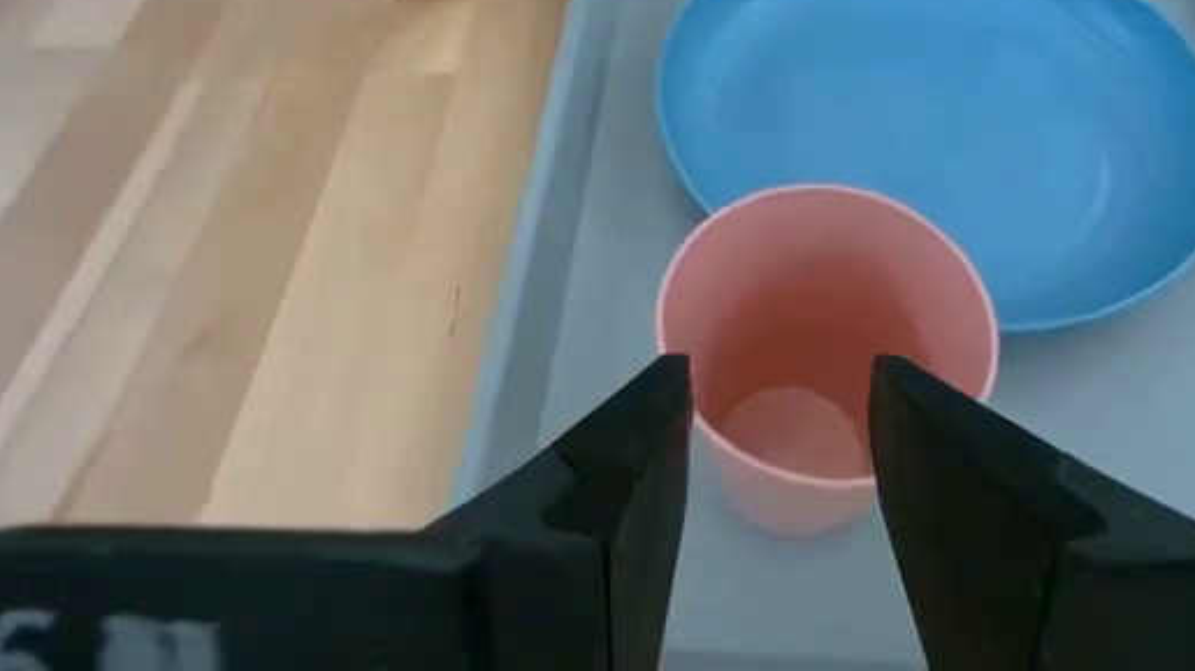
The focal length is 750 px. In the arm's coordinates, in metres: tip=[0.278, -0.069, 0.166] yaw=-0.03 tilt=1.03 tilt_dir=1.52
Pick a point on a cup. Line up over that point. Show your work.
Cup: pixel (820, 279)
Going straight down, the gripper lands at: (726, 652)
Offset right in the image ~ 0.026 m
Offset up in the image ~ 0.088 m
Image right, in the arm's axes = (cos(yaw), sin(yaw)) = (cos(-0.03), sin(-0.03)) = (1.000, -0.030)
Image up, in the arm's axes = (-sin(yaw), cos(yaw)) = (0.030, 1.000)
Move = offset right * image right + offset up * image up = 0.026 * (1.000, -0.030) + 0.088 * (0.030, 1.000) = (0.029, 0.087) m
Target = tip + move = (0.278, -0.069) + (0.029, 0.087) = (0.307, 0.018) m
Length of the move = sqrt(0.029**2 + 0.087**2) = 0.092 m
Lined up before the move (within 0.02 m)? 0.092 >= 0.02, so no
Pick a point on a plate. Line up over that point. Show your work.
Plate: pixel (913, 59)
Going straight down, the gripper lands at: (726, 652)
Offset right in the image ~ 0.101 m
Offset up in the image ~ 0.277 m
Image right, in the arm's axes = (cos(yaw), sin(yaw)) = (cos(-0.03), sin(-0.03)) = (1.000, -0.030)
Image up, in the arm's axes = (-sin(yaw), cos(yaw)) = (0.030, 1.000)
Move = offset right * image right + offset up * image up = 0.101 * (1.000, -0.030) + 0.277 * (0.030, 1.000) = (0.109, 0.274) m
Target = tip + move = (0.278, -0.069) + (0.109, 0.274) = (0.387, 0.205) m
Length of the move = sqrt(0.109**2 + 0.274**2) = 0.295 m
Lined up before the move (within 0.02 m)? 0.295 >= 0.02, so no
